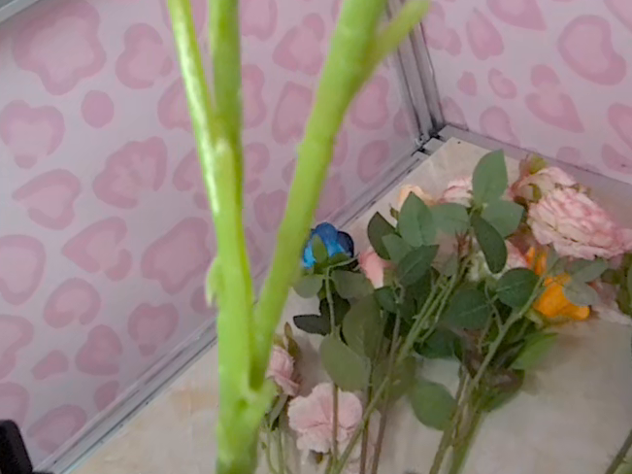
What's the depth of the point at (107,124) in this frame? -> 0.648 metres.
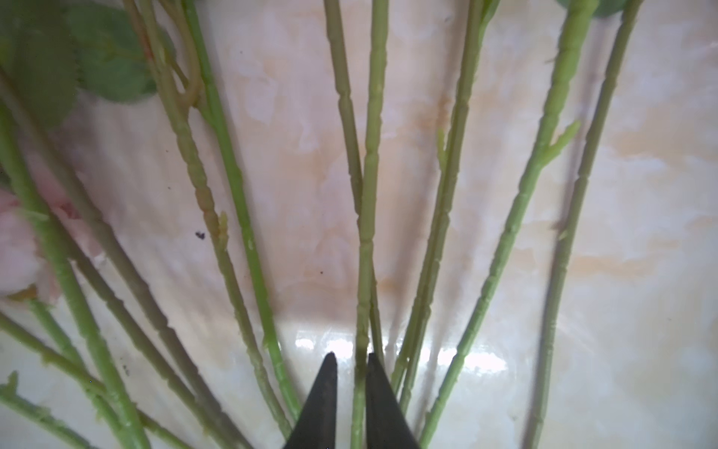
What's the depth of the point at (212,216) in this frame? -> 0.111 metres.
